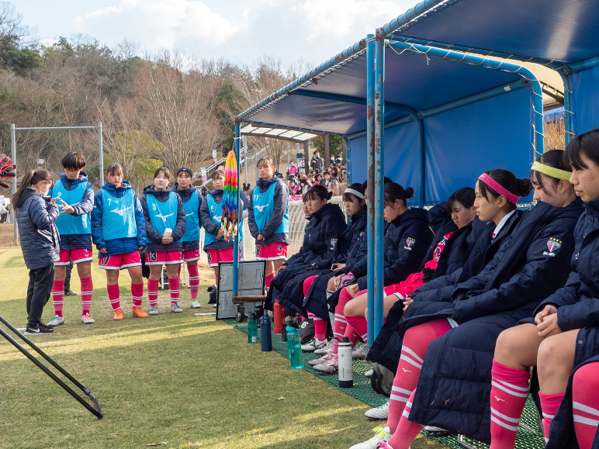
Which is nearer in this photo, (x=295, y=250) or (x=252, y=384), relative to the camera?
(x=252, y=384)

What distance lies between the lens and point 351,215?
20.6ft

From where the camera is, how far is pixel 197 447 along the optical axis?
3.85m

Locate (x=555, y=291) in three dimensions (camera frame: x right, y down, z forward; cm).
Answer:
(117, 31, 321)

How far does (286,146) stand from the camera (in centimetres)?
3069

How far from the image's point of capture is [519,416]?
297cm

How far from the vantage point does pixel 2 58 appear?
169ft

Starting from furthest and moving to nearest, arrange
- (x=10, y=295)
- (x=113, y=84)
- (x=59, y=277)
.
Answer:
(x=113, y=84), (x=10, y=295), (x=59, y=277)

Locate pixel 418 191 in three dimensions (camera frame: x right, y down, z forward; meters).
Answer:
(1.18, -0.33, 6.97)

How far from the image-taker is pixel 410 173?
708 centimetres

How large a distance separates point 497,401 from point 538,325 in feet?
1.20

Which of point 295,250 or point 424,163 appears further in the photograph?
point 295,250

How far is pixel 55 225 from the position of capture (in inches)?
301

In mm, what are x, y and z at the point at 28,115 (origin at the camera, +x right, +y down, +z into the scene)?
(-17614, -7172, 46809)

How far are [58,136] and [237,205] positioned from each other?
39.3 meters

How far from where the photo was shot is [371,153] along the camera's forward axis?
4291 mm

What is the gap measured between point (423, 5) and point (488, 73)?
1677 mm

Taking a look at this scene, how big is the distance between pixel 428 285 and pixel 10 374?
3506 mm

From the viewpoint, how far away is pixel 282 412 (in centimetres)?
441

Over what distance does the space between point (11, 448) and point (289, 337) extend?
106 inches

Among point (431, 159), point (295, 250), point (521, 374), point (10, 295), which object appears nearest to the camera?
point (521, 374)

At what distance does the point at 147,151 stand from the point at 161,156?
1.20 m
